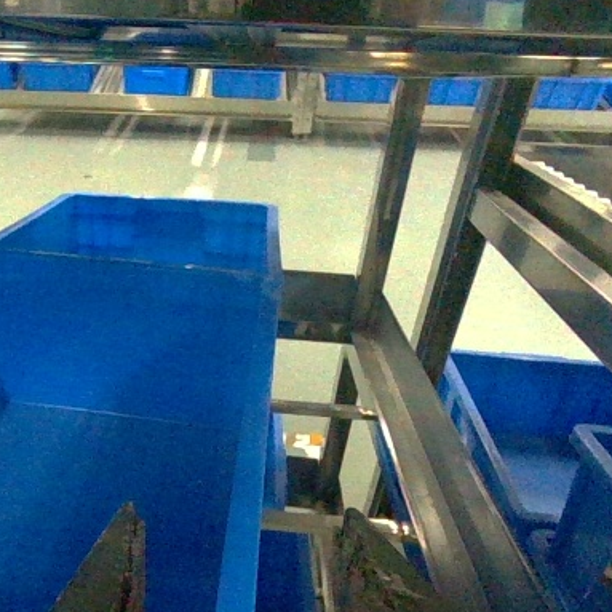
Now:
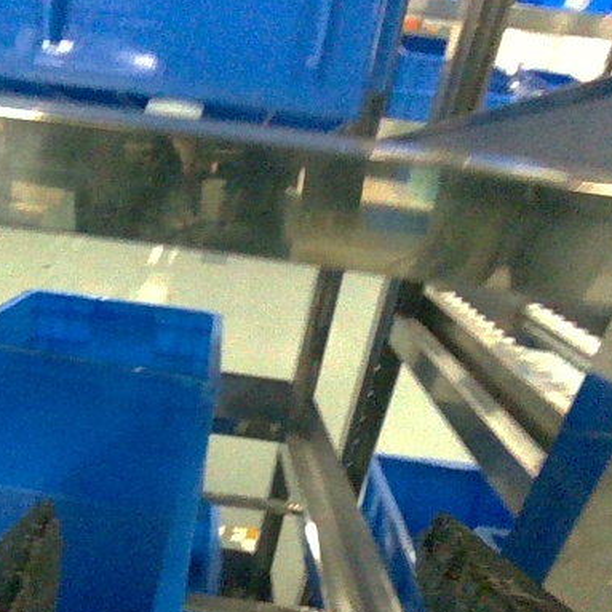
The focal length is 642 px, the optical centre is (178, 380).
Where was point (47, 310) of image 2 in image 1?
[86, 214]
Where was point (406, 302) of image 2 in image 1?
[490, 175]
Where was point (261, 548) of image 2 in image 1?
[327, 455]
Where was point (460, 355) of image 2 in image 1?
[559, 227]
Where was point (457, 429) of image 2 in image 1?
[562, 314]
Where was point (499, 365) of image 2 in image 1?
[610, 232]
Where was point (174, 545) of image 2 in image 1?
[246, 463]
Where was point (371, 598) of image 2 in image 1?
[463, 508]
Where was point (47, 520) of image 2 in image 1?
on the gripper
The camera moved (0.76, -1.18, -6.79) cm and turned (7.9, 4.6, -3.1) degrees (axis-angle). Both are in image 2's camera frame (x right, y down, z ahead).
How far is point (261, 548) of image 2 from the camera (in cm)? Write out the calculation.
Match in image 1: (327, 455)
Lens distortion: small
With the camera's turn undone = (327, 455) rotated by (-7.9, -4.6, 3.1) degrees = (270, 552)
Shift in x = 270 - 261 = 9 px, too small to triangulate
Depth ~ 120.2 cm
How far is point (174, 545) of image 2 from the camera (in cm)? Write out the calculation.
Match in image 1: (246, 463)
Lens distortion: small
With the camera's turn undone = (246, 463) rotated by (-7.9, -4.6, 3.1) degrees = (188, 557)
Shift in x = 188 - 174 = 14 px
Pixels from centre = 188 - 178 = 10 px
Depth = (focal length * move right - pixels from centre * move ahead) / shift = (642 * 0.76 - 10 * (-6.79)) / 14 = (487.92 - (-67.9)) / 14 = 555.82 / 14 = 39.7 cm
